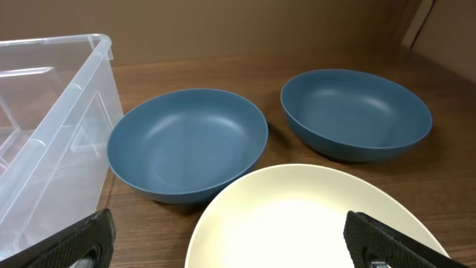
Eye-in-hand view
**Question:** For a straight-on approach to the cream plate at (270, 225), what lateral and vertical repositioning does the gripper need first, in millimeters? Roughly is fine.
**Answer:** Right by 36 millimetres; down by 123 millimetres.

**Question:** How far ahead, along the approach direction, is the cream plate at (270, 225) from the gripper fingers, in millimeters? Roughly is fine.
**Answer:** 119 millimetres.

